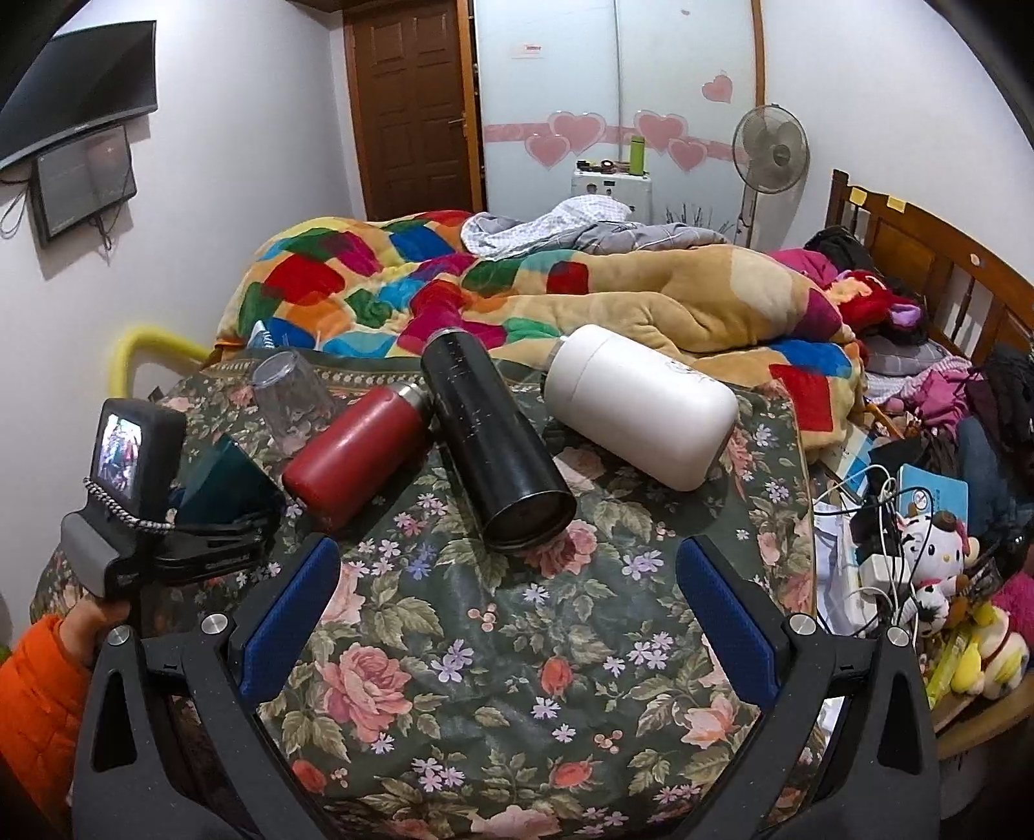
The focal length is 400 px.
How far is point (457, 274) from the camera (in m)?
0.781
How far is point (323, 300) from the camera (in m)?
0.665
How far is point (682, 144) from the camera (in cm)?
150.9
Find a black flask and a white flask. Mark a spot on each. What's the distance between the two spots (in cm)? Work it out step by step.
Black flask: pixel (498, 440), depth ≈ 24.8 cm
White flask: pixel (640, 414), depth ≈ 25.1 cm
Gap in the image plane ≈ 9.4 cm
Depth gap = 25.1 - 24.8 = 0.3 cm
Distance = √(gap in the image plane² + depth gap²) = √(9.4² + 0.3²) = 9.4 cm
